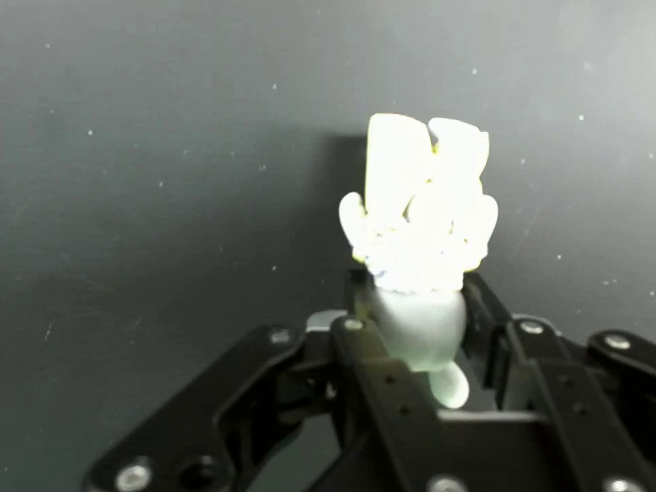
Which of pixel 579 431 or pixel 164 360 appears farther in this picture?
pixel 164 360

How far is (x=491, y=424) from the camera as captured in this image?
3.73 inches

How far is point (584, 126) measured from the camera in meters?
0.198

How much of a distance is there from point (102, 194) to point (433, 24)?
13.5cm

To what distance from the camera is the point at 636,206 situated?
211 mm

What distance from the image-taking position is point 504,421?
0.096 meters

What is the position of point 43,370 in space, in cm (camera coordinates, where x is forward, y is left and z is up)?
(20.0, 11.4, -5.0)

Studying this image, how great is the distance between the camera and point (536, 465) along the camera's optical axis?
0.085 meters

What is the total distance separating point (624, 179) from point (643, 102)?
30 mm

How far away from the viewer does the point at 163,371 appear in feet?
0.678

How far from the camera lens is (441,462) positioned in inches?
2.90

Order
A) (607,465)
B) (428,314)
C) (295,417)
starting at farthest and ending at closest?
(428,314) > (295,417) > (607,465)

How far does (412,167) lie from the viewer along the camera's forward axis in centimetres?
15.5

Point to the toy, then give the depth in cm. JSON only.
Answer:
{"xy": [421, 212], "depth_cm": 15.4}

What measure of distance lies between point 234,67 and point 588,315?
182mm

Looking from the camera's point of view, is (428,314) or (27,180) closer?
(428,314)

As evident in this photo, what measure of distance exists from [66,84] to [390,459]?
6.45 inches

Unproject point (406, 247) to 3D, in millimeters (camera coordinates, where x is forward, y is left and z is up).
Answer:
(154, -24, -1)
